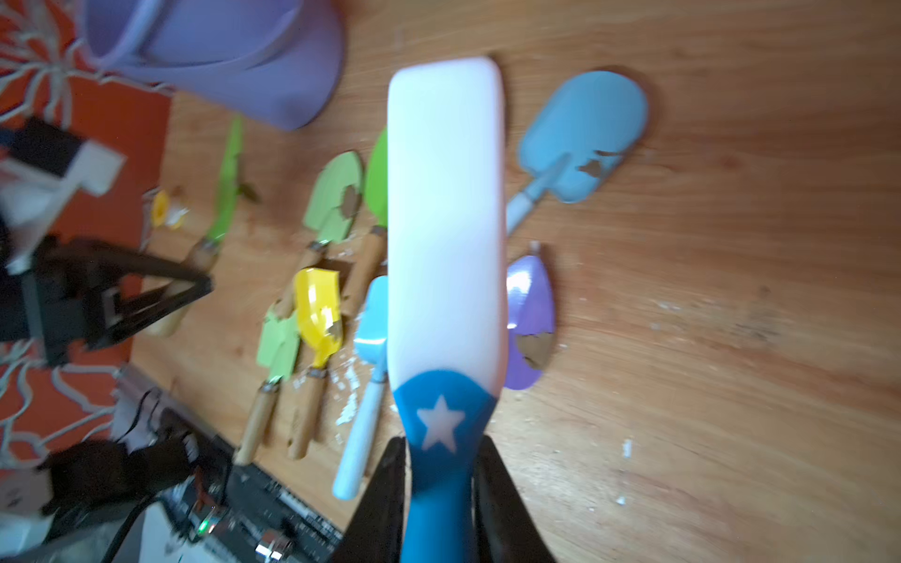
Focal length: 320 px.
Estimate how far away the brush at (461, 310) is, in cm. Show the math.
Actual span ~ 2.8 cm
Opposite edges: (388, 310), (507, 310)
Apparent span = 507 - 388 = 119 px
Distance from the camera = focal length * actual span / apparent span = 320 * 2.8 / 119 = 7.5 cm
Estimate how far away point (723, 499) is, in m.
0.193
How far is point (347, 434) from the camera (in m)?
0.343
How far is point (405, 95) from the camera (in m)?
0.078
